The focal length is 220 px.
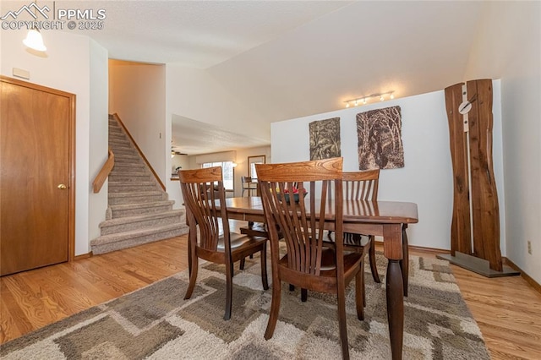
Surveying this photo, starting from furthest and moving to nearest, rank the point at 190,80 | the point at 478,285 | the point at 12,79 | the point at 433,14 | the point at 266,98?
the point at 266,98
the point at 190,80
the point at 433,14
the point at 12,79
the point at 478,285

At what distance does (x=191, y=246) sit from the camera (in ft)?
5.60

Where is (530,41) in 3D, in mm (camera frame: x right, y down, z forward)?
(2114, -1124, 1784)

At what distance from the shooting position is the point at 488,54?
8.79 ft

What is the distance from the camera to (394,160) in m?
2.86

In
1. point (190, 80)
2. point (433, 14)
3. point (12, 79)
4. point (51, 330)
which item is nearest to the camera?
point (51, 330)

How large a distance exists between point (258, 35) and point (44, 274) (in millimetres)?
4199

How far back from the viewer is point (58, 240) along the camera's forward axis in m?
2.53

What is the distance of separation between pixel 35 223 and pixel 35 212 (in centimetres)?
12

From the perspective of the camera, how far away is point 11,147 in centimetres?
223

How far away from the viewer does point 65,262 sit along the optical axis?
257cm

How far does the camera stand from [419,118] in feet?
9.01

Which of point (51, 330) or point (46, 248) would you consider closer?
point (51, 330)

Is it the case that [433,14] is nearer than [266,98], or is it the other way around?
[433,14]

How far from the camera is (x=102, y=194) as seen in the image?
10.3 feet

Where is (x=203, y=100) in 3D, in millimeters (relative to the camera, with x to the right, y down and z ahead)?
(-1576, -1854, 5145)

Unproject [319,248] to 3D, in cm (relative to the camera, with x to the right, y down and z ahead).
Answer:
(25, 35, 110)

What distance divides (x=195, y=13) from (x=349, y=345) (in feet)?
11.7

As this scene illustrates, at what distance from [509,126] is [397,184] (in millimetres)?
1148

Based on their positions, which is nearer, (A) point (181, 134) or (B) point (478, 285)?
(B) point (478, 285)

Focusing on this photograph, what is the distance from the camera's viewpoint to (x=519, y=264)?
1963 millimetres

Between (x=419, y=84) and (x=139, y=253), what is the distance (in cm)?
556

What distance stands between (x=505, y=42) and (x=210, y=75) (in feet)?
16.4
